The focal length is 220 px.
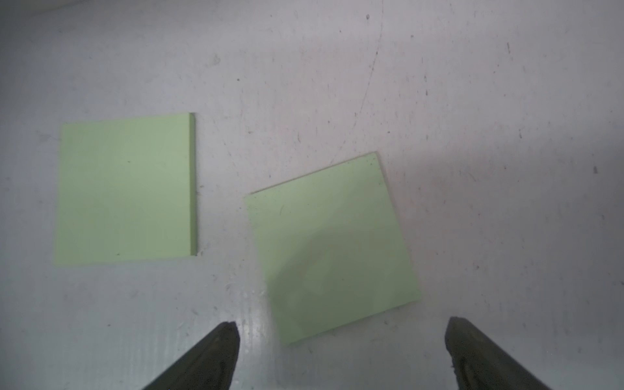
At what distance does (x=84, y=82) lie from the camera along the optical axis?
0.423 feet

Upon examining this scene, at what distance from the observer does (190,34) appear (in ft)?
0.428

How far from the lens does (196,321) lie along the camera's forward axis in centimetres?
11.8

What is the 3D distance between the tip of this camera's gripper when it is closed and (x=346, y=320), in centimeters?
2.5

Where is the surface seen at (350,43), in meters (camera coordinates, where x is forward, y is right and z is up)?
(0.129, 0.017, 0.088)

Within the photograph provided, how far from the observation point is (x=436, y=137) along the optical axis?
0.125m

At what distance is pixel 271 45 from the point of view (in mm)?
130

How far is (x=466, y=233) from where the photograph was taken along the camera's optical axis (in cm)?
12.0

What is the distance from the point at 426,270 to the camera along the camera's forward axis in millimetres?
118

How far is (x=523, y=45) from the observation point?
12.8 cm

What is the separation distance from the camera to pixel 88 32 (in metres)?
0.131

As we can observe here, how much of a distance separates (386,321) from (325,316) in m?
0.032

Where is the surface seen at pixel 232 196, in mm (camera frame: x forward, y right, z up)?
(123, -50, 3)

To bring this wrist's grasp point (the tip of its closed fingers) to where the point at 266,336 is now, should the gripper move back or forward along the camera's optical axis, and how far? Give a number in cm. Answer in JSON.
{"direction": "forward", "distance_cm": 2.3}

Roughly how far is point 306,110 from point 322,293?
0.316 ft

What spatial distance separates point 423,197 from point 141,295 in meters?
0.164

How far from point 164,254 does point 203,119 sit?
0.075 meters

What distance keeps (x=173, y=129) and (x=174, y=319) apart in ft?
0.323

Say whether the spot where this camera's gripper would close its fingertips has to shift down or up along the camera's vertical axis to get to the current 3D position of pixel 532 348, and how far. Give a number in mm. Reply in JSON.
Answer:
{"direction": "down", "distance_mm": 21}

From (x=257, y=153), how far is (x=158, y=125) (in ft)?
0.198

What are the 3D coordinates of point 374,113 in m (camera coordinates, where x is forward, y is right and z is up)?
(0.126, 0.031, 0.047)

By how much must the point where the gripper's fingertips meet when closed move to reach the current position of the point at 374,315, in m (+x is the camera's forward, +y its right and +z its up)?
(0.022, 0.023, -0.006)
